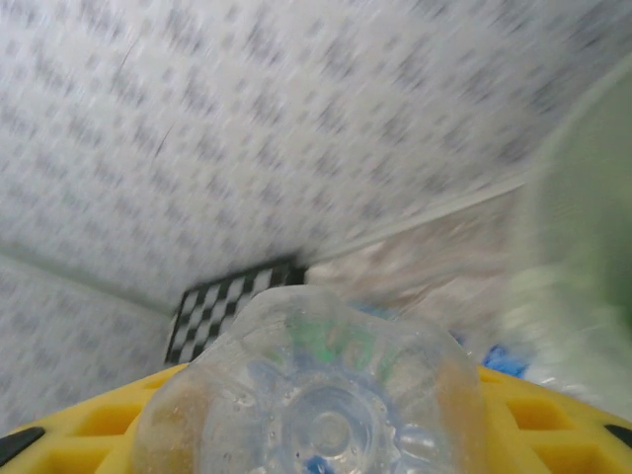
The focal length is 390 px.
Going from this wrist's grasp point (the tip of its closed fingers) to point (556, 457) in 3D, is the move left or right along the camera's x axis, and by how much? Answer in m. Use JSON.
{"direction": "right", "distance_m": 0.035}

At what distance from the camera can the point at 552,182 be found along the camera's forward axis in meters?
0.226

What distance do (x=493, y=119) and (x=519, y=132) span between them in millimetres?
47

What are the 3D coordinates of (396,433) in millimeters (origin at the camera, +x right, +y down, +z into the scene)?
(13, 33, 64)

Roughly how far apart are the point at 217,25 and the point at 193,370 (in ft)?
1.420

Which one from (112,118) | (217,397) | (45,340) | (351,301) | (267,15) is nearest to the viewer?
(217,397)

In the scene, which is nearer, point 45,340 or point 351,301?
point 351,301

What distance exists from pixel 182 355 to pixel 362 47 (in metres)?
0.690

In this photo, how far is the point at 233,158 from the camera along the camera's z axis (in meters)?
0.575

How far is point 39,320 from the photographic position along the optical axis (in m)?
0.804

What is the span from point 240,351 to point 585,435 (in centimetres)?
5.8

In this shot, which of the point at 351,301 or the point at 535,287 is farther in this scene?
the point at 351,301

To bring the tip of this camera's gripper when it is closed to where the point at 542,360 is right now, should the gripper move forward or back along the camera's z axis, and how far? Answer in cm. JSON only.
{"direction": "forward", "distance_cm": 11.5}

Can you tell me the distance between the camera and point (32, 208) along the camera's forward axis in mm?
694

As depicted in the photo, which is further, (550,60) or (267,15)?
(550,60)

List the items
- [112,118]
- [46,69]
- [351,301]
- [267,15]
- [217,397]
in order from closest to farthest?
1. [217,397]
2. [267,15]
3. [46,69]
4. [112,118]
5. [351,301]

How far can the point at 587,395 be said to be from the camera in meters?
0.195

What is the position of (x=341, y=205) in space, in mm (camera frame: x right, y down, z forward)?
(41, -54, 660)

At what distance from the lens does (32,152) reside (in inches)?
22.72

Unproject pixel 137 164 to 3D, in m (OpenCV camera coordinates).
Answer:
(-0.277, -0.113, 0.591)

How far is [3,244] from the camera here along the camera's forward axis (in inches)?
30.85

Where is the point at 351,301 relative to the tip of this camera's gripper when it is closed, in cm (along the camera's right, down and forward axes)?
(5.5, 7.2, 55.3)

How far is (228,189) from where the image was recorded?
2.076 ft

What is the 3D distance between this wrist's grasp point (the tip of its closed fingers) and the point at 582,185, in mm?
233

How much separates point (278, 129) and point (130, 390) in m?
0.485

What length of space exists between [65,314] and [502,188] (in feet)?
2.987

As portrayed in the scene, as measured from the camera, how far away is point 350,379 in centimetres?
6.9
